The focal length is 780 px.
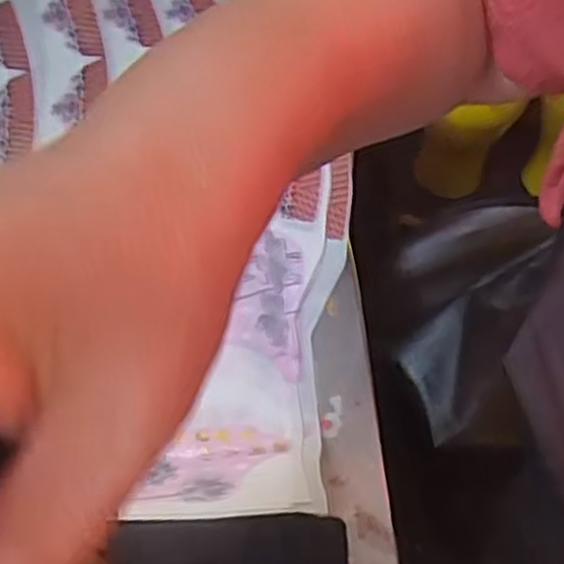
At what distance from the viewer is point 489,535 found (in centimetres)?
37.4

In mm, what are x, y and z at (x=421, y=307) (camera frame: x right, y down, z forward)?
(90, 16, 501)

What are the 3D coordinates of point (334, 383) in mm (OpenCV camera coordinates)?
(26, 50, 391)

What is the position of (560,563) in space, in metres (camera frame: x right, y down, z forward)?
(0.116, 0.117, 0.328)

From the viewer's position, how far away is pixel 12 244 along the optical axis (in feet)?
0.43

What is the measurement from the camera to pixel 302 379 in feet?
1.29

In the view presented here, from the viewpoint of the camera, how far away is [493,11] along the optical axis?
0.28 meters

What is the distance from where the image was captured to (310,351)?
1.302ft

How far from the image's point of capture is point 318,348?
1.306ft

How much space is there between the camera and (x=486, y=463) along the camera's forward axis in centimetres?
38.0

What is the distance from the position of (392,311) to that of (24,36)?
306 mm

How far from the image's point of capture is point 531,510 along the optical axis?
0.35 metres

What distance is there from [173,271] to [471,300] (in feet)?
1.01

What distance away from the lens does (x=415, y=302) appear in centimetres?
50.2
